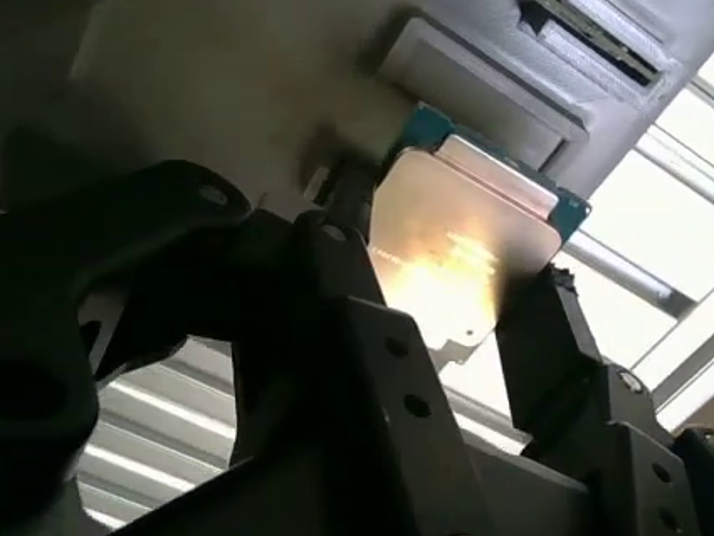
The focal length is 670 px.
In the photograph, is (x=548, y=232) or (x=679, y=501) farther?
(x=548, y=232)

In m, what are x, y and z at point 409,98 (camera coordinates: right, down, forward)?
(0.015, -0.048, 0.185)

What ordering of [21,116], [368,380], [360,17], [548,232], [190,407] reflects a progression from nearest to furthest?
[368,380] → [548,232] → [360,17] → [21,116] → [190,407]

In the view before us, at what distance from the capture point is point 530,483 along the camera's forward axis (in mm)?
84

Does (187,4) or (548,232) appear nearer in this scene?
(548,232)

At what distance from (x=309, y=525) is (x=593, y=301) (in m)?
0.179

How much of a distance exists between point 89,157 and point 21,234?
0.429 ft

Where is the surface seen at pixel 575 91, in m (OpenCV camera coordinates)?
(0.061, -0.049, 0.180)

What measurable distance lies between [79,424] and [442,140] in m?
0.092

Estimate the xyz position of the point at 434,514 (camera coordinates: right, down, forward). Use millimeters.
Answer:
(8, 24, 64)

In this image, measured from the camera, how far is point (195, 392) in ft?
0.854

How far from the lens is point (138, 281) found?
97 millimetres

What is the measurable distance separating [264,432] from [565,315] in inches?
2.73

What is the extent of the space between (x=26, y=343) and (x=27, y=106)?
15.1 cm

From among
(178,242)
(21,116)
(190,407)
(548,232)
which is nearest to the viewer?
(178,242)

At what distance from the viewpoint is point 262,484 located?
2.81 inches

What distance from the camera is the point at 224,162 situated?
201 mm

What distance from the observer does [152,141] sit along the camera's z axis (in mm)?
200

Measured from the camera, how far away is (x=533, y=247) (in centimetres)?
14.4

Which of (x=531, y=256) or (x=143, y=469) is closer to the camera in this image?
(x=531, y=256)

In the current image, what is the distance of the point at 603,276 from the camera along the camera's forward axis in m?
0.219

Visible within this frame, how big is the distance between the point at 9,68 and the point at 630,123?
0.572ft

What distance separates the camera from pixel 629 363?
0.779 feet
